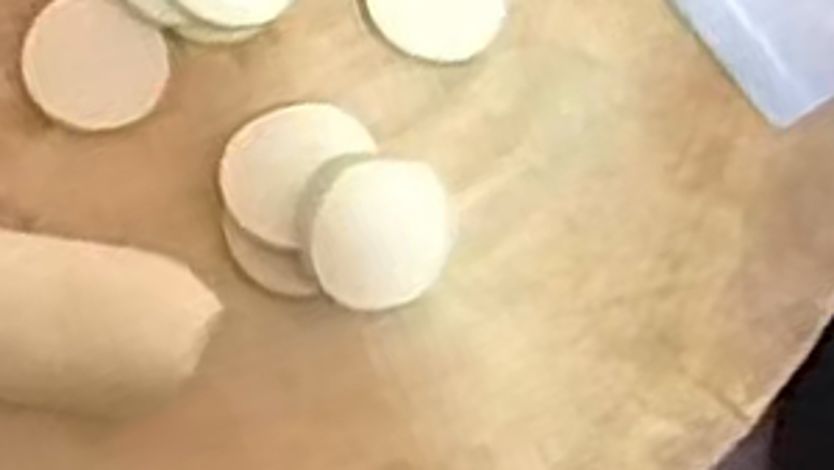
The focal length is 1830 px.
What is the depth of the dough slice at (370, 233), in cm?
50.0
